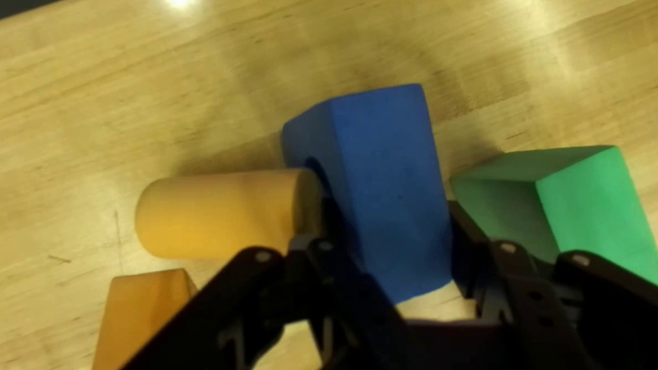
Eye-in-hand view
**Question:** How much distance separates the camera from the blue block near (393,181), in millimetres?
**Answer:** 142 mm

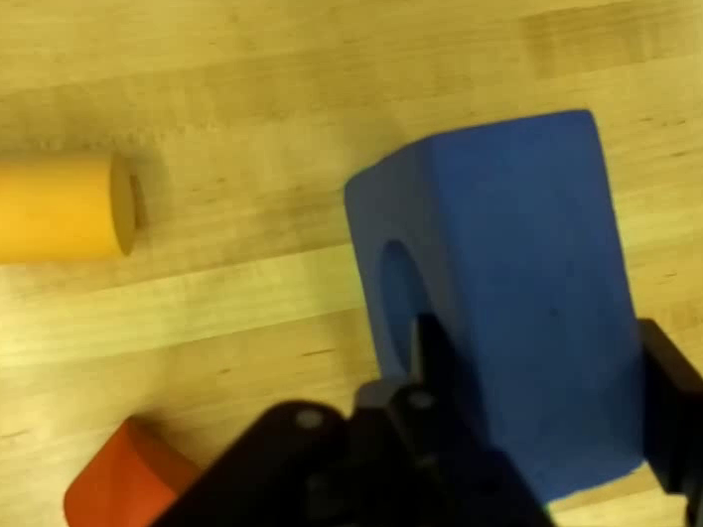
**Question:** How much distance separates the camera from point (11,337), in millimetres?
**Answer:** 286 mm

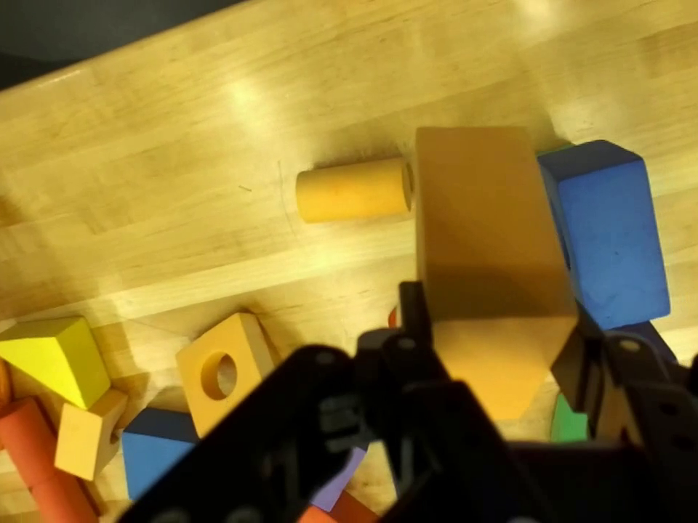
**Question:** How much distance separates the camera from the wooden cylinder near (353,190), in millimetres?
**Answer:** 359 mm

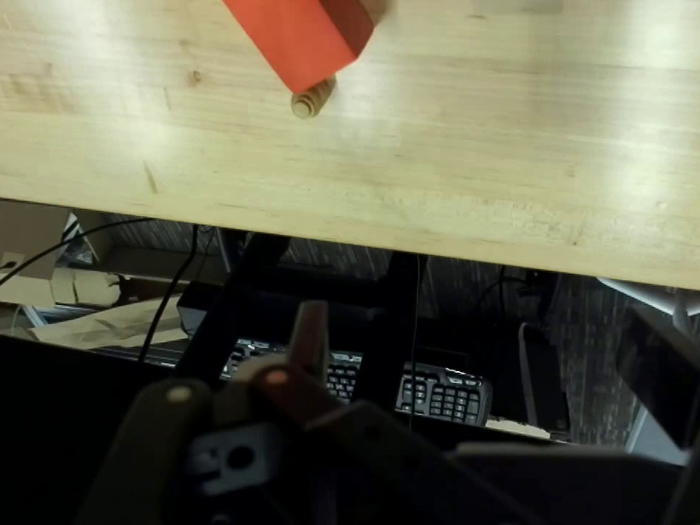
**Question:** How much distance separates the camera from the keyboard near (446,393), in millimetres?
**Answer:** 867 mm

